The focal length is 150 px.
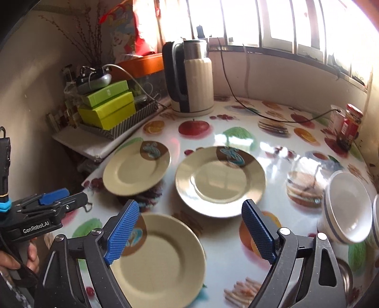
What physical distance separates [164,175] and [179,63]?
293mm

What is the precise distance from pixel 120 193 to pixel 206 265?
175mm

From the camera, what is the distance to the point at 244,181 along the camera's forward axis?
0.739ft

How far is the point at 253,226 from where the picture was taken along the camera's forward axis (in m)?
0.086

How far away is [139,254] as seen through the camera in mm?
161

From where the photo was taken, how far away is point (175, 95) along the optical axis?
0.343 metres

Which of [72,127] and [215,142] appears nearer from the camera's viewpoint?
[215,142]

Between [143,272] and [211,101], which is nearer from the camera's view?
[143,272]

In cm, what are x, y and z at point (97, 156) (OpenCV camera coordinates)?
(-25.8, -1.4, 35.3)

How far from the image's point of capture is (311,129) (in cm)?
33.6

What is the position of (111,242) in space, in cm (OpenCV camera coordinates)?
(-4.4, 4.6, 6.4)

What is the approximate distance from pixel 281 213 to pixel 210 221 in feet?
0.367

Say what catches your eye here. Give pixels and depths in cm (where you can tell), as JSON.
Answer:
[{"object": "windows", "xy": [284, 21]}, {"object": "glossy table", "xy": [272, 147], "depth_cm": 29.1}]

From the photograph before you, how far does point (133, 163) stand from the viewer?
0.293 metres

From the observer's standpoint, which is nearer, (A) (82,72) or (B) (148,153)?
(B) (148,153)

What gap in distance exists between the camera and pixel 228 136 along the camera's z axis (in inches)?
13.18

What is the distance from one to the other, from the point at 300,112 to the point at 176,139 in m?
0.484

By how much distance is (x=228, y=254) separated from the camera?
0.154 metres
